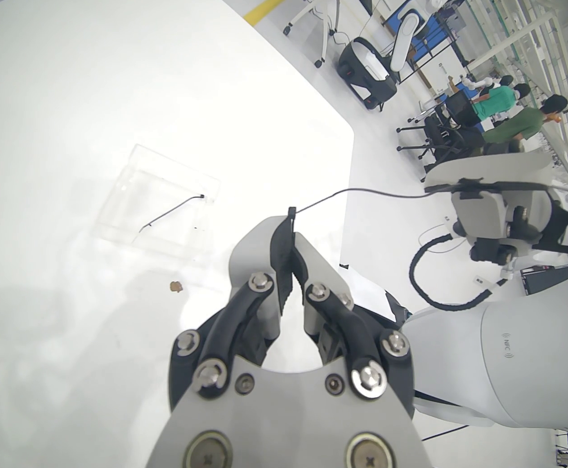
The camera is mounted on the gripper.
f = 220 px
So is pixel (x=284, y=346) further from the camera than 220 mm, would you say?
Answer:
yes
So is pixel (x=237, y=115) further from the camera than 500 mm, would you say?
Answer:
no
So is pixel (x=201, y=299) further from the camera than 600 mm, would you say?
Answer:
no
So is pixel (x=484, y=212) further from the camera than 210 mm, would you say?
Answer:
no
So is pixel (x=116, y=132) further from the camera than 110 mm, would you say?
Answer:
yes
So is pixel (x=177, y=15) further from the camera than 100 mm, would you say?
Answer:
yes
